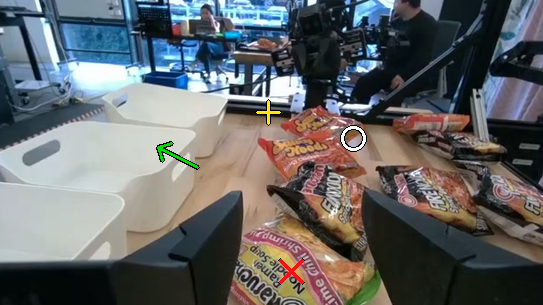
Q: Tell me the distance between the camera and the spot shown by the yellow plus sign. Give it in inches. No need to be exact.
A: 30 in or so.
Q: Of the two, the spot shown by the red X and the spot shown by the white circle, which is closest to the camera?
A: The spot shown by the red X is closer to the camera.
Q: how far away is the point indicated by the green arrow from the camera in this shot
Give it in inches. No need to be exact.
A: It's about 17 in away.
